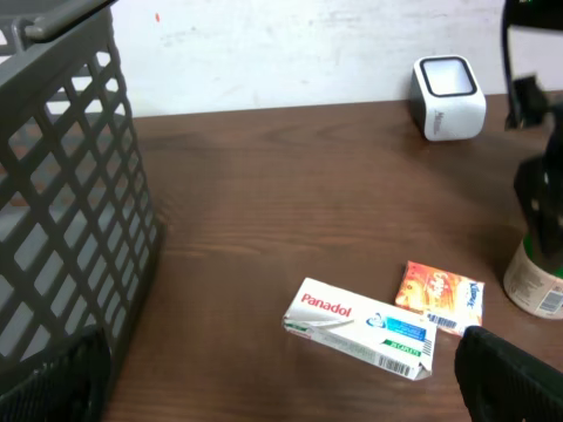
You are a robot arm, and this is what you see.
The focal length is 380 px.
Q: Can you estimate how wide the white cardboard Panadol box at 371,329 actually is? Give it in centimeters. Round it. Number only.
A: 5
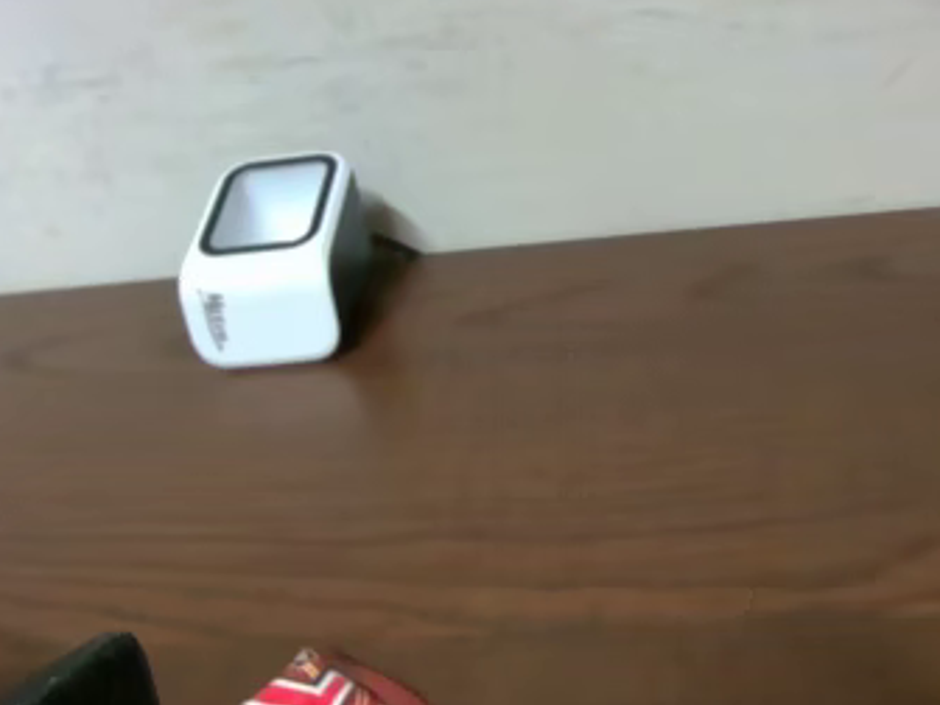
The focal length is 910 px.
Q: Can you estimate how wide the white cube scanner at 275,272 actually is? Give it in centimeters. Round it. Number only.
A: 10
